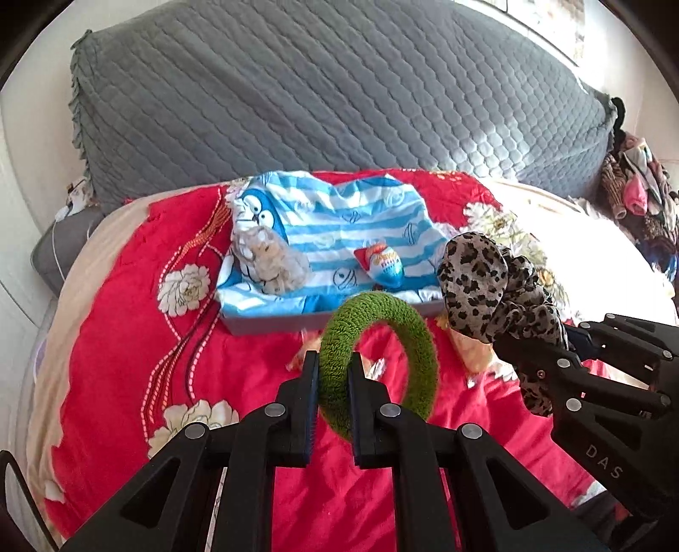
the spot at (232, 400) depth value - 10.3 inches.
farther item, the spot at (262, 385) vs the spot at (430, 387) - The spot at (262, 385).
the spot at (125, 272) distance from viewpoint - 14.3 inches.
